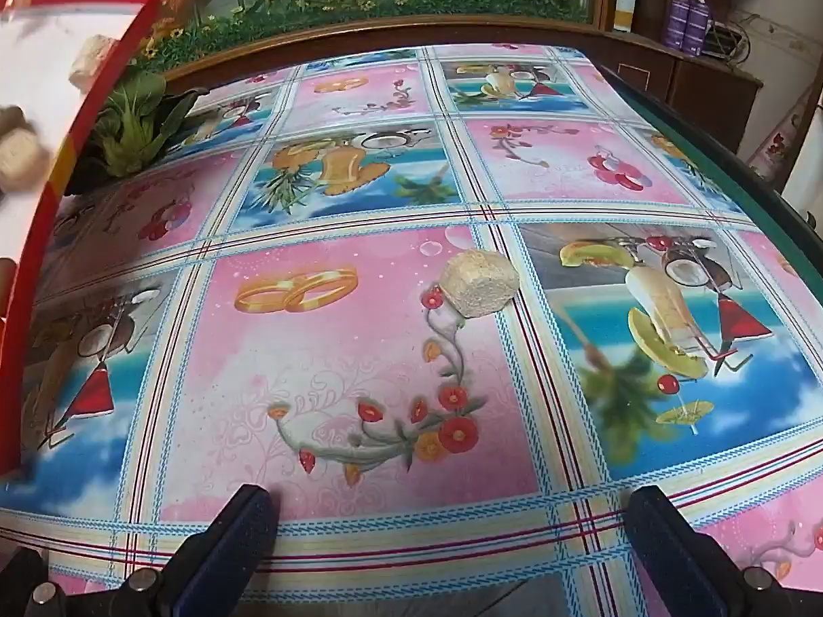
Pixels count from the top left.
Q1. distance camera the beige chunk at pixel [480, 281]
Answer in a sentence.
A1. I'd say 14 cm.

